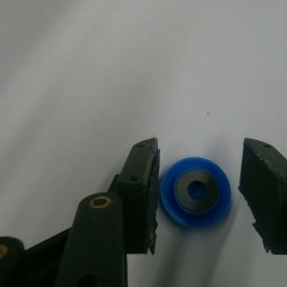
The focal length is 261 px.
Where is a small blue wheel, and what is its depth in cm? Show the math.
Position in the image: (213, 213)
Endpoints: (195, 157), (195, 227)
Span in the image = 227 − 157 = 70 px
True span ≈ 3.0 cm
Depth = focal length × true span ÷ span in the image = 261 × 3.0 ÷ 70 = 11.2 cm
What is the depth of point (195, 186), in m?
0.111
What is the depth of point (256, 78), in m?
0.143
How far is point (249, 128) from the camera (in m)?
0.131
